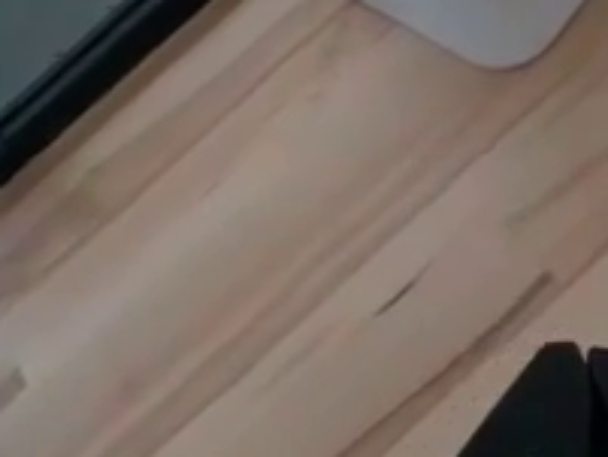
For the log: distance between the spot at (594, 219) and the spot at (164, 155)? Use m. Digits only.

0.213

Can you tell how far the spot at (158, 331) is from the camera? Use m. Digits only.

0.445

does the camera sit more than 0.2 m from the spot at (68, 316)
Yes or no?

yes

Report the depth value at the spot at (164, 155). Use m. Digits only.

0.484

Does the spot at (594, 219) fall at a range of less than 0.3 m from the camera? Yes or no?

no

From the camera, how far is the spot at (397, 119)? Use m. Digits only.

0.429

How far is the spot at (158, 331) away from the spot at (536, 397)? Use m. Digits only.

0.368

